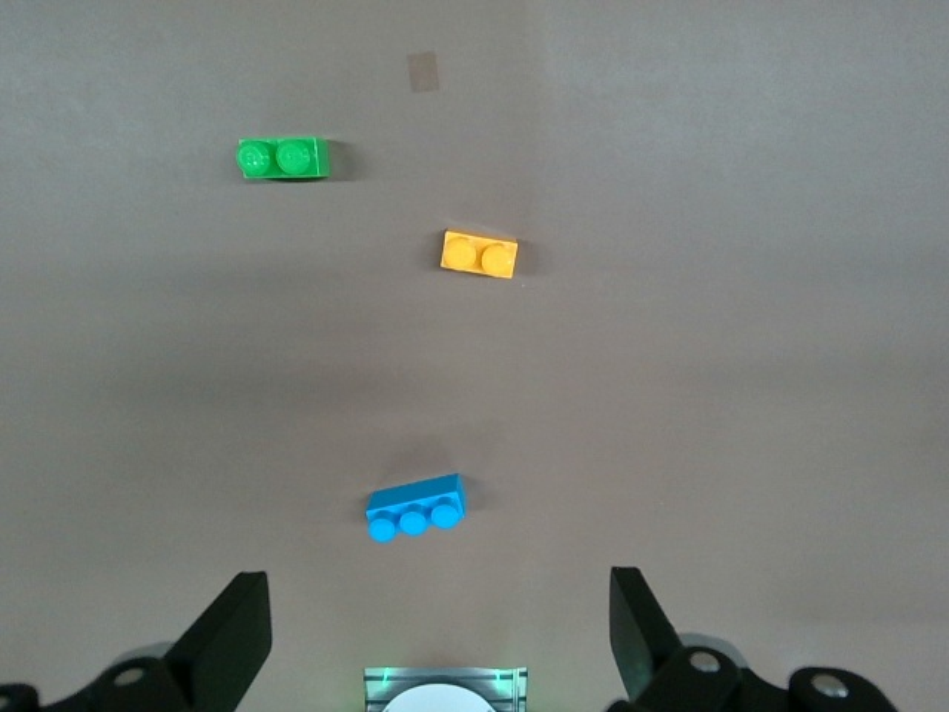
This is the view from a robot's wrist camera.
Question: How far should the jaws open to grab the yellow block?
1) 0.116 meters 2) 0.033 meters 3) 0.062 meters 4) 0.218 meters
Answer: 2

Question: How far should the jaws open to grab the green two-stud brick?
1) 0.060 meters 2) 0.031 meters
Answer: 2

